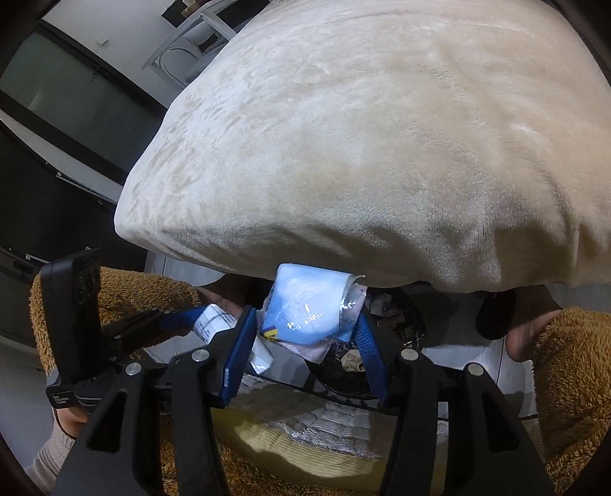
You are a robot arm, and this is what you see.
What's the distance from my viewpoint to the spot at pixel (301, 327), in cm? 10.3 centimeters.
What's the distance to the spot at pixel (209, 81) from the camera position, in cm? 34.7 centimeters.
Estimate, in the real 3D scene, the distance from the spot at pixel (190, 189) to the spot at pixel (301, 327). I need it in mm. 205 millimeters.
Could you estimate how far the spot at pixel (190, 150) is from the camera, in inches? 10.2 inches.
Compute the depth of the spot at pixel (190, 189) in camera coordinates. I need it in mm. 231 millimeters.
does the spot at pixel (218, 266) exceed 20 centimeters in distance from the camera Yes.
